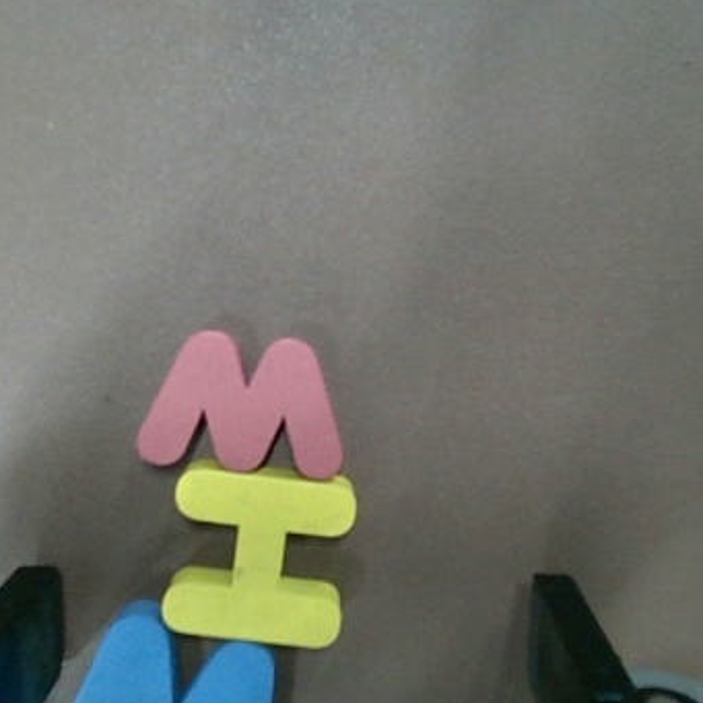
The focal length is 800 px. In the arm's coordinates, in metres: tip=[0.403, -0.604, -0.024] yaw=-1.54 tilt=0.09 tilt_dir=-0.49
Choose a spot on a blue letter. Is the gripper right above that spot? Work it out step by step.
Blue letter: pixel (126, 693)
Where the gripper would land: (296, 613)
Offset right in the picture: about -0.029 m
Offset up in the picture: about -0.004 m
Picture right, in the arm's axes = (cos(yaw), sin(yaw)) = (cos(-1.54), sin(-1.54)) = (0.031, -1.000)
Picture up, in the arm's axes = (-sin(yaw), cos(yaw)) = (1.000, 0.031)
Move = offset right * picture right + offset up * picture up = -0.029 * (0.031, -1.000) + (-0.004) * (1.000, 0.031) = (-0.005, 0.029) m
Goal = tip + move = (0.403, -0.604) + (-0.005, 0.029) = (0.398, -0.575) m
Distance to move = sqrt((-0.005)^2 + 0.029^2) = 0.029 m
Lined up (within 0.02 m)? 0.029 >= 0.02, so no
